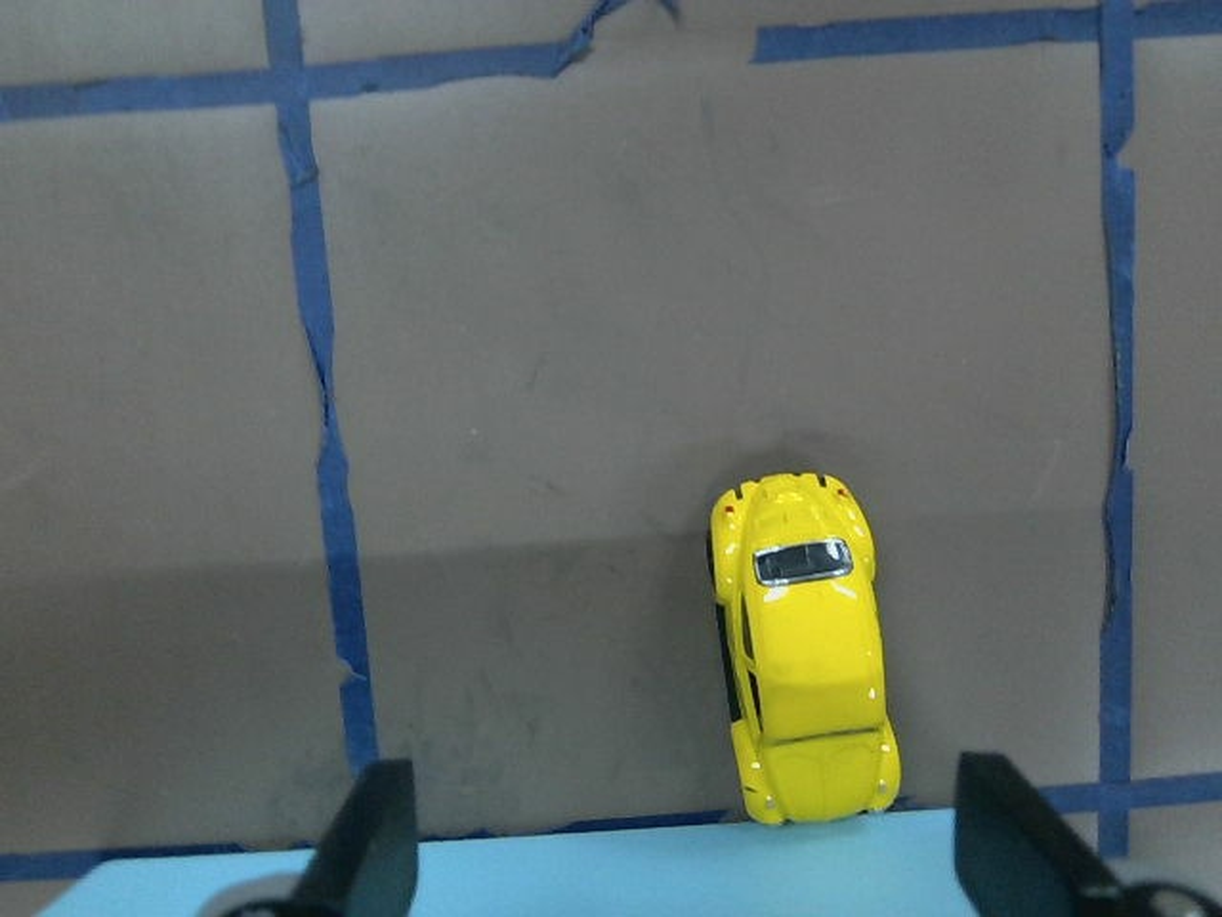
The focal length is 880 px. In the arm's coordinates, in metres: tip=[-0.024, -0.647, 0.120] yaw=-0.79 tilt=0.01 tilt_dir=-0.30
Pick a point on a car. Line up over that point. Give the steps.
Car: at (791, 543)
Where the gripper would land: (650, 613)
Error right in the image ≈ 0.038 m
Error up in the image ≈ 0.027 m
Image right, in the arm's axes = (cos(yaw), sin(yaw)) = (cos(-0.79), sin(-0.79)) = (0.704, -0.710)
Image up, in the arm's axes = (-sin(yaw), cos(yaw)) = (0.710, 0.704)
Move = error right · image right + error up · image up = 0.038 · (0.704, -0.710) + 0.027 · (0.710, 0.704) = (0.046, -0.008) m
Target = tip + move = (-0.024, -0.647) + (0.046, -0.008) = (0.022, -0.655) m
Length of the move = √(0.046² + (-0.008)²) = 0.047 m
Already lined up (within 0.02 m)? 0.047 ≥ 0.02, so no
